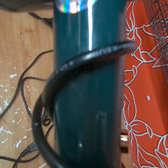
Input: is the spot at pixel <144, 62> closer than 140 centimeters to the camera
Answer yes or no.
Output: Yes.
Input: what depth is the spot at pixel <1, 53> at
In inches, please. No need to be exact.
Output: That's 15 inches.
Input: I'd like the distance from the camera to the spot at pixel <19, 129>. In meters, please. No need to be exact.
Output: The spot at pixel <19, 129> sits about 0.36 meters away.
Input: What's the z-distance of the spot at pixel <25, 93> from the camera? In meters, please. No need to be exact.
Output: Somewhere near 0.39 meters.
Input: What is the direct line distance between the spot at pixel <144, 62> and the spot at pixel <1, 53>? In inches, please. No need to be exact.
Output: They're about 22 inches apart.
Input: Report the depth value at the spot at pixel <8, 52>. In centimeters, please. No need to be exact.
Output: The spot at pixel <8, 52> sits about 39 centimeters away.
